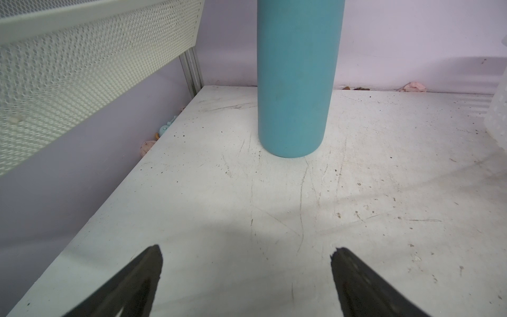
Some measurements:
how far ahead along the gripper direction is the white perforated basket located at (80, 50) 5.4cm more.
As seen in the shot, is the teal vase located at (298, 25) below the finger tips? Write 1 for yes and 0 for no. 0.
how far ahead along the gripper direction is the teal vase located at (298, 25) 12.5cm more.
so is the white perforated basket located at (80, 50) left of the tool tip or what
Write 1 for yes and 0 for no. 1
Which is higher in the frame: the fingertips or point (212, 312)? In the frame, the fingertips appear higher than point (212, 312).
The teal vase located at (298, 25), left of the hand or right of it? For the teal vase located at (298, 25), it's right.
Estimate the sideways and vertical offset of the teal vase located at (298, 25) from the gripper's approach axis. It's 4.3cm to the right and 11.3cm up in the gripper's frame.
